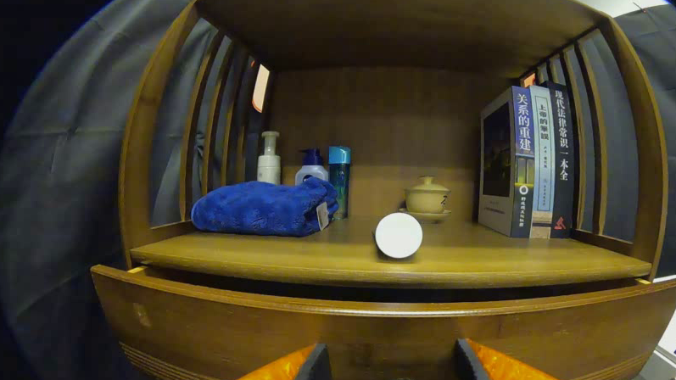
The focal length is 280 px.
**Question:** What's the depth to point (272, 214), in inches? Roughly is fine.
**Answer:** 12 inches, roughly.

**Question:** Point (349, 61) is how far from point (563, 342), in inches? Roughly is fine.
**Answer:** About 24 inches, straight-line.

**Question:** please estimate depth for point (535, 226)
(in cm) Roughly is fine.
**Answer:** That's 31 centimeters.

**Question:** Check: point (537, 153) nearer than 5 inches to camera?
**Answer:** no

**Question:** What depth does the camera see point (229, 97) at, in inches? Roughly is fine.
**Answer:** Its depth is about 17 inches.

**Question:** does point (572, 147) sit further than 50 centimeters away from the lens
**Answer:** no

